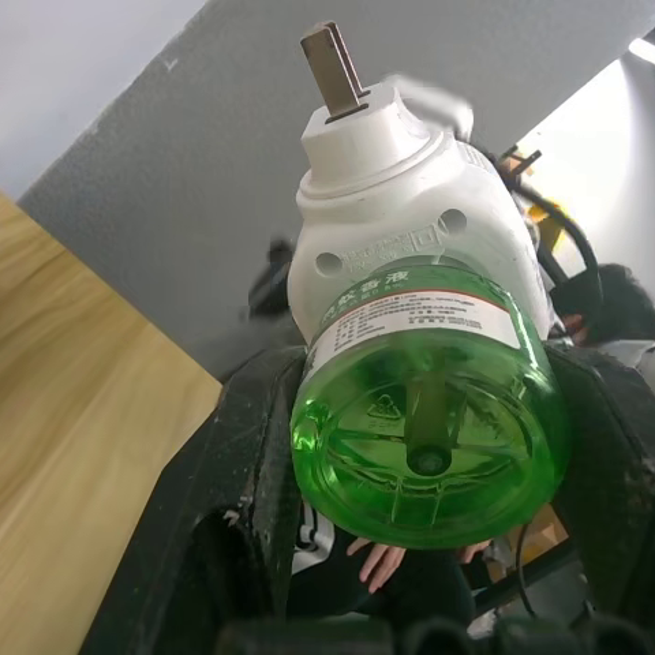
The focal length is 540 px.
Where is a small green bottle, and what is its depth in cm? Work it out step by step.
Position in the image: (431, 435)
Endpoints: (295, 406), (562, 406)
Size in pixels = 562 - 295 = 267 px
Real size ≈ 3.8 cm
Distance = focal length × real size / size in pixels = 540 × 3.8 / 267 = 7.7 cm
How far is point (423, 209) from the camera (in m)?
0.107
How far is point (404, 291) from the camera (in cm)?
8.5
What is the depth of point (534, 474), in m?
0.080
